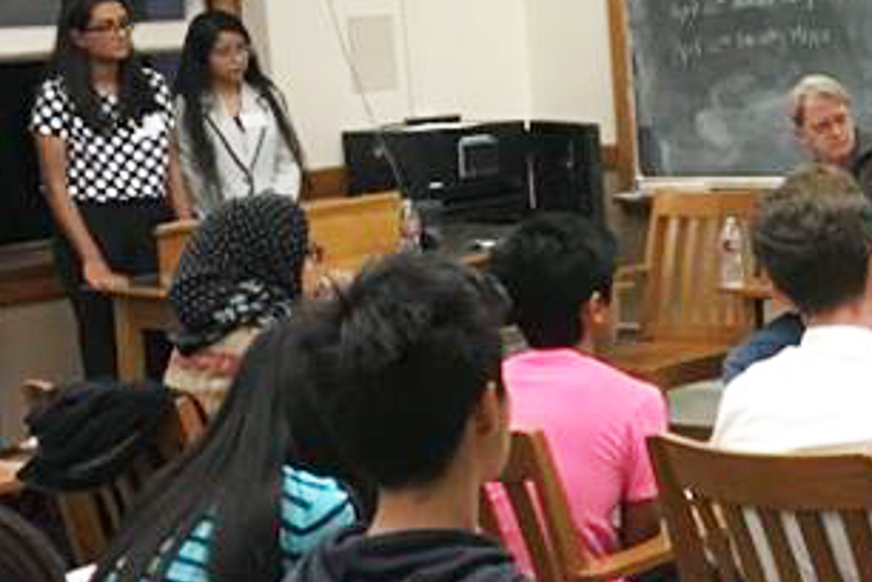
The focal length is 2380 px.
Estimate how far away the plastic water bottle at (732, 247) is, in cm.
611.3
